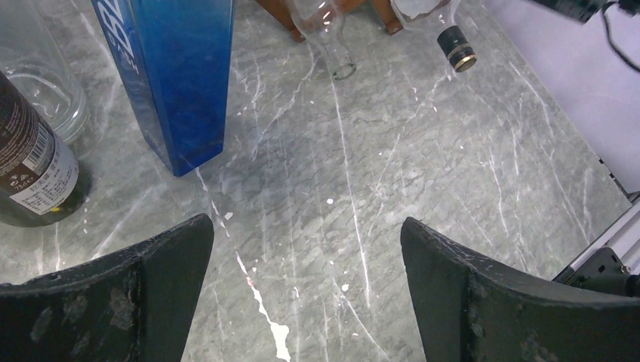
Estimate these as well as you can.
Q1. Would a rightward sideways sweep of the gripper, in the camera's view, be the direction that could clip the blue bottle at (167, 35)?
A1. No

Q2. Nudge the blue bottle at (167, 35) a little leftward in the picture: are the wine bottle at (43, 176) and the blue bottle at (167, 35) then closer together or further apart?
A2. Closer together

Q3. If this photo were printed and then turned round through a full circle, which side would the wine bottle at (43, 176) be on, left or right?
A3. Left

